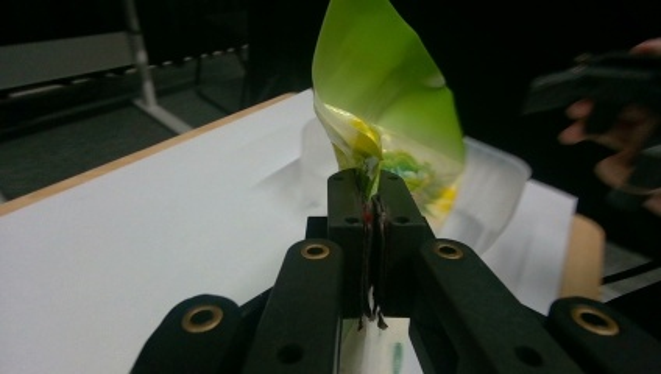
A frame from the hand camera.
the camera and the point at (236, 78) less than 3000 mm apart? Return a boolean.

true

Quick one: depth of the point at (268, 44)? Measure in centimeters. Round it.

142 cm

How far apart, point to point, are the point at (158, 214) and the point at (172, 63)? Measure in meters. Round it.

2.28 m

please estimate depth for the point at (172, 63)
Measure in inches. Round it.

90 in

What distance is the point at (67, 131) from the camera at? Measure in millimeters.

1542 mm

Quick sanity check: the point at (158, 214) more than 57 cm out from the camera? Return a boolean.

false

